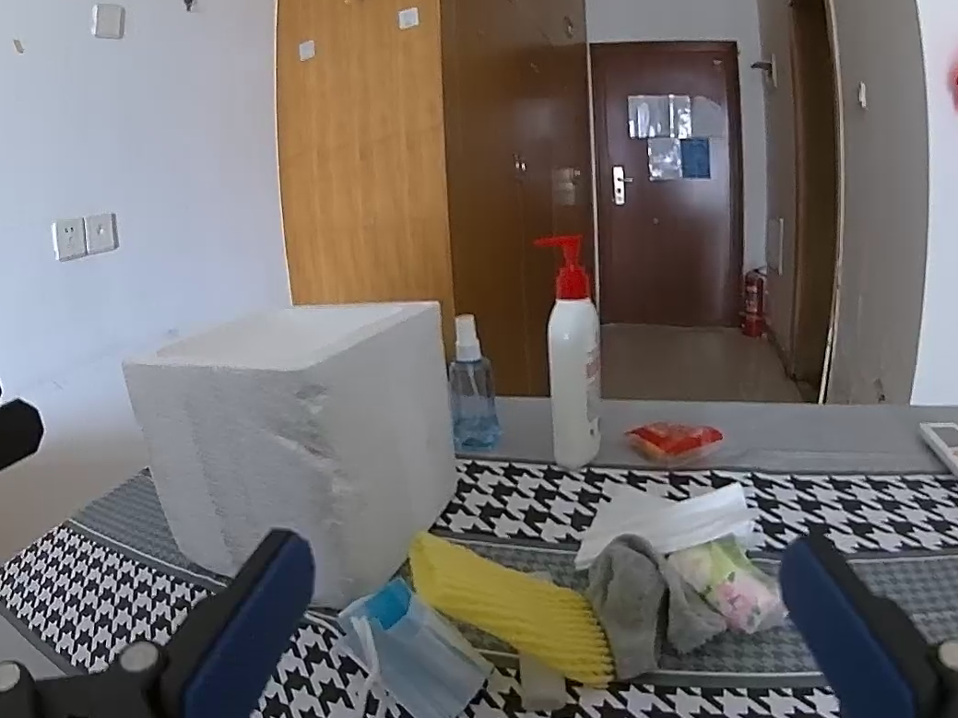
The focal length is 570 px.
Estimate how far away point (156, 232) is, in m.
1.140
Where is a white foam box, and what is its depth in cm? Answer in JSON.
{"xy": [297, 447], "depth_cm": 28.2}
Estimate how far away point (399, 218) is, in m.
1.546
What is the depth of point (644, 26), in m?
3.333
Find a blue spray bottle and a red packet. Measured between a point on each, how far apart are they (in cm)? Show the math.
Blue spray bottle: at (474, 401), depth ≈ 53.8 cm
Red packet: at (675, 440), depth ≈ 49.1 cm
Offset in the image plane ≈ 18.6 cm
Depth offset = 53.8 − 49.1 = 4.7 cm
Distance = √(offset in the image plane² + depth offset²) = √(18.6² + 4.7²) = 19.2 cm
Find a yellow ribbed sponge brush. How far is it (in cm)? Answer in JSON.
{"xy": [518, 604], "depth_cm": 26.0}
